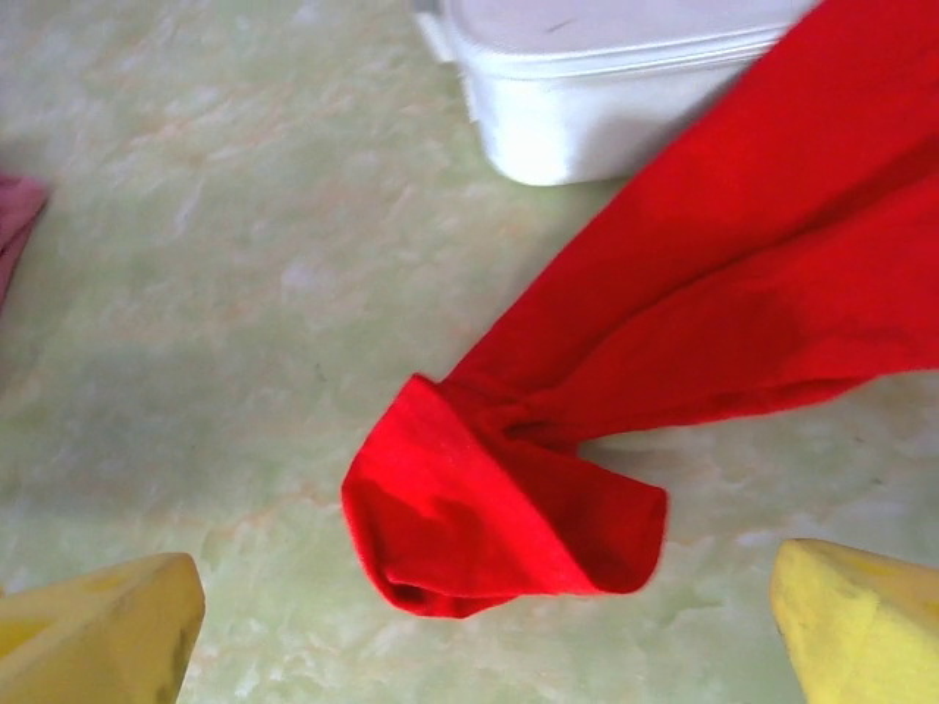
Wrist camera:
Gripper aimed at the red t-shirt located at x=690, y=324, within 0.041 metres?
1) Yes
2) No
2)
The red t-shirt located at x=690, y=324: still ahead of the fingertips after they advance 0.1 metres in the direction they face?
1) Yes
2) No
1)
